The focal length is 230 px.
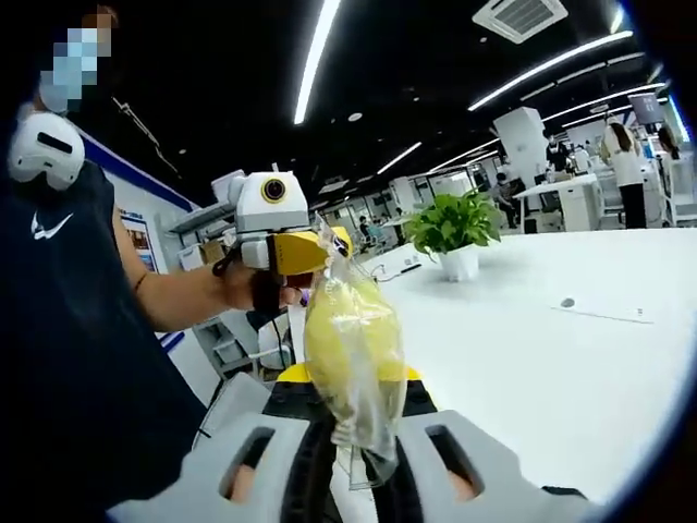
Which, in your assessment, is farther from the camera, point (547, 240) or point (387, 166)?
point (387, 166)

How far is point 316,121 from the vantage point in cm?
295.9

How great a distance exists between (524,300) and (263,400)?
2.111 ft

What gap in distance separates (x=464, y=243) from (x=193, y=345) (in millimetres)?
2485

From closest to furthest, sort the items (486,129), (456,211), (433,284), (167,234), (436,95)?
(456,211) → (433,284) → (167,234) → (436,95) → (486,129)

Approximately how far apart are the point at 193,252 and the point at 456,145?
596.3 centimetres

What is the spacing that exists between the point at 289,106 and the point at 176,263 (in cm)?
232.6

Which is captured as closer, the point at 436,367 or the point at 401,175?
the point at 436,367

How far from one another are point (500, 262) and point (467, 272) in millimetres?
176

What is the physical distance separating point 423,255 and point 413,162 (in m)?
4.951

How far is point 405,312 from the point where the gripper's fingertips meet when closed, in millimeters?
638

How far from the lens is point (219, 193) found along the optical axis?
218.1 centimetres

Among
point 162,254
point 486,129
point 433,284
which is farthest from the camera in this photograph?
point 486,129

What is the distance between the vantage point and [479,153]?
4758mm

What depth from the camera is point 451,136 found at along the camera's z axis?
4825mm

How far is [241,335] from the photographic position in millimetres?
1330

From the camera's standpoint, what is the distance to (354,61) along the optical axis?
182.3 cm

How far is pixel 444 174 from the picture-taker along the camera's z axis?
533.0 centimetres

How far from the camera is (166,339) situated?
143.3 centimetres

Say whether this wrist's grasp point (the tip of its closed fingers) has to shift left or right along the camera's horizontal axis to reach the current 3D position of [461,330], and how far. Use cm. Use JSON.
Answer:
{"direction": "right", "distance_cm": 25.9}

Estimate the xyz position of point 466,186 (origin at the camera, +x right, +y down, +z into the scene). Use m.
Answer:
(2.897, -1.748, 4.999)

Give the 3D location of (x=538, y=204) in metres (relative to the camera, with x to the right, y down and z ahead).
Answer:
(3.723, -1.044, 3.311)

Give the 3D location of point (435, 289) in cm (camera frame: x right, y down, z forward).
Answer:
(31.8, 12.0, 81.3)

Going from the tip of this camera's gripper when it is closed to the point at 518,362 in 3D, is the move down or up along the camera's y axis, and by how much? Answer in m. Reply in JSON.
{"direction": "down", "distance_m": 0.136}

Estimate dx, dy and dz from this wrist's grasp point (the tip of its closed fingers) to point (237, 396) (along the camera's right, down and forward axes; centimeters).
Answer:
(-19.7, 17.5, 16.8)

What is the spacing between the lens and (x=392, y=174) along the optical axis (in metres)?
5.655

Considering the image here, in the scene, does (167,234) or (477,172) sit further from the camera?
(477,172)
